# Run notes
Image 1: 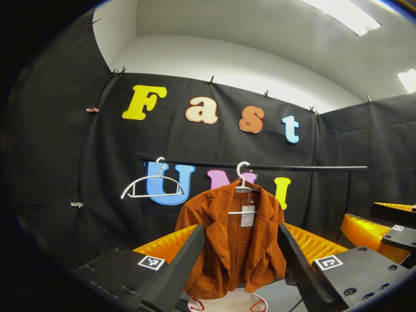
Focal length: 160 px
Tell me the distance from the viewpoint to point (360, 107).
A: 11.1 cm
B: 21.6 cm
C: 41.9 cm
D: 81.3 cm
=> D
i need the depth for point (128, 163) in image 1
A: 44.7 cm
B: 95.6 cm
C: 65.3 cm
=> B
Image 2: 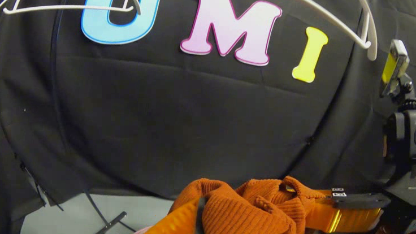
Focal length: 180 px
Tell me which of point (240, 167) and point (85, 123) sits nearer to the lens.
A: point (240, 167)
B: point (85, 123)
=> B
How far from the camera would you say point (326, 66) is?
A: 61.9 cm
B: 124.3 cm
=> A
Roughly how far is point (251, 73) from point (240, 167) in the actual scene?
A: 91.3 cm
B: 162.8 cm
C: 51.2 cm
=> C
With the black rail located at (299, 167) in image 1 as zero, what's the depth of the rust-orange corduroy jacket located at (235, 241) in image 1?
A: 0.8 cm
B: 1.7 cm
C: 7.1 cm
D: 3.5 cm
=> C
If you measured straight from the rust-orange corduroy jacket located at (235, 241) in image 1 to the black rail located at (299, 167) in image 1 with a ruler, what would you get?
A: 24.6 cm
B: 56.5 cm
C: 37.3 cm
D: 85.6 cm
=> C
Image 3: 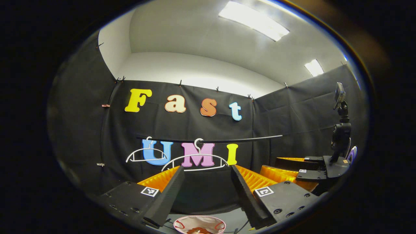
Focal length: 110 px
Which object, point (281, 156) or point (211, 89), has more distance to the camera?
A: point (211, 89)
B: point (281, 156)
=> A
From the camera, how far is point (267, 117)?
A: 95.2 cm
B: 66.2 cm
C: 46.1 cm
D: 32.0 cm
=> A
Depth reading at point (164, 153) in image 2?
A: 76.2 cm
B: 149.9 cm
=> A
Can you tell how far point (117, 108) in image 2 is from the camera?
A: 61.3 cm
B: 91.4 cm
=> A
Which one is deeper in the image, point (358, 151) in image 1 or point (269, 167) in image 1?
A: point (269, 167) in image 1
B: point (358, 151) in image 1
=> B
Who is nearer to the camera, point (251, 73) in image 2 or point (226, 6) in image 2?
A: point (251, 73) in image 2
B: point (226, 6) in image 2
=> B
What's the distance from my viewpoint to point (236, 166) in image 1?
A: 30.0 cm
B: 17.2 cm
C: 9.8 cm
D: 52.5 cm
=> D
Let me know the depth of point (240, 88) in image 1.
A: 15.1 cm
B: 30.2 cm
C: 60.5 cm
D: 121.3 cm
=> D
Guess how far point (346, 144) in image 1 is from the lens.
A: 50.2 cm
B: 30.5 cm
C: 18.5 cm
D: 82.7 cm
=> D
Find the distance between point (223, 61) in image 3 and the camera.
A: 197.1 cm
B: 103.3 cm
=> A
